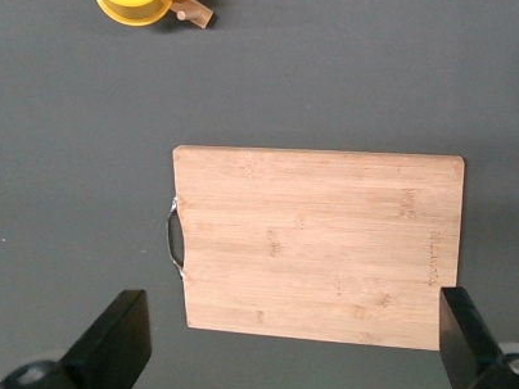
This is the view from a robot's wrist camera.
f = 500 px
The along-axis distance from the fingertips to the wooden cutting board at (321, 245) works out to 407 mm.
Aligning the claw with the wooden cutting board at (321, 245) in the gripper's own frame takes 3 mm right and 106 mm down.
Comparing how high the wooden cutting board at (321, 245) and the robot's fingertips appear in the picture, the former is higher.
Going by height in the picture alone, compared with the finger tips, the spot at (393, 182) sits higher.
